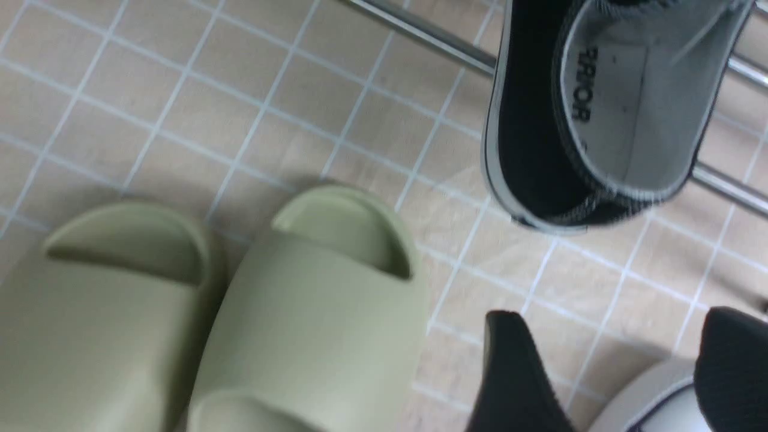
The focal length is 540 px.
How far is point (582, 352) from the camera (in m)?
0.325
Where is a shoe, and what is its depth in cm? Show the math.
Position in the image: (612, 66)
Opposite edges: (488, 116), (709, 116)
Span in the image = 709 − 488 = 221 px
Actual span ≈ 7.5 cm
Distance = focal length × actual span / span in the image = 540 × 7.5 / 221 = 18.3 cm
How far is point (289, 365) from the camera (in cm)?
23.6
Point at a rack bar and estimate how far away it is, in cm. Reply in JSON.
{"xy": [409, 24], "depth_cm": 25.3}
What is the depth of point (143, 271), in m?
0.286
